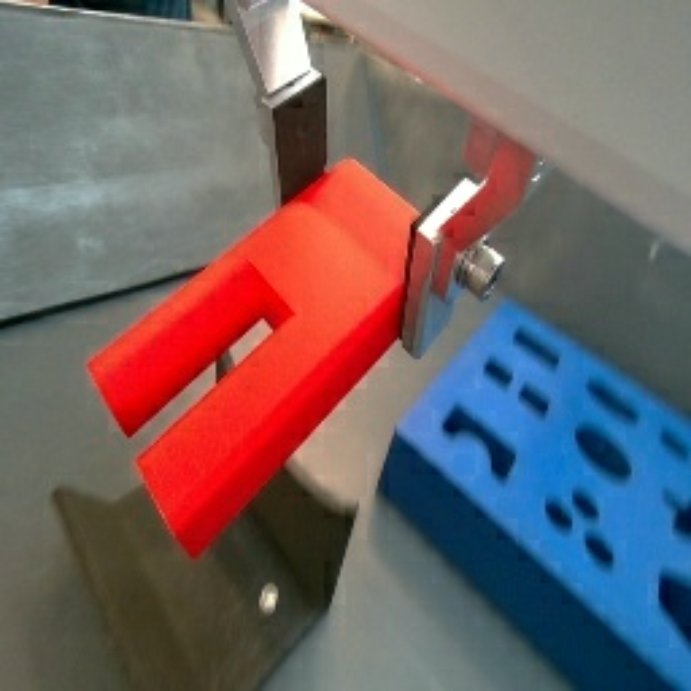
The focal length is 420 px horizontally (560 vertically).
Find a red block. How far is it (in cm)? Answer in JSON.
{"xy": [327, 271], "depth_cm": 12.7}
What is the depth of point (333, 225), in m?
0.136
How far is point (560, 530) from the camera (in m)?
0.263
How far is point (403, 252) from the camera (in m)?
0.130
